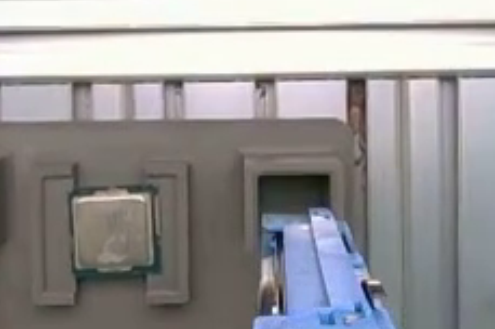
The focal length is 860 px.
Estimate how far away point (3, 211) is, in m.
0.36
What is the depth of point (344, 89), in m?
0.38
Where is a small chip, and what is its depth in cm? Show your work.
Location: (111, 217)
Edges: (114, 189), (114, 271)
Span in the image = 271 - 189 = 82 px
Real span: about 3.4 cm
Depth = focal length * real span / span in the image = 860 * 3.4 / 82 = 35.7 cm
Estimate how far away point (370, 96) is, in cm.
37.6
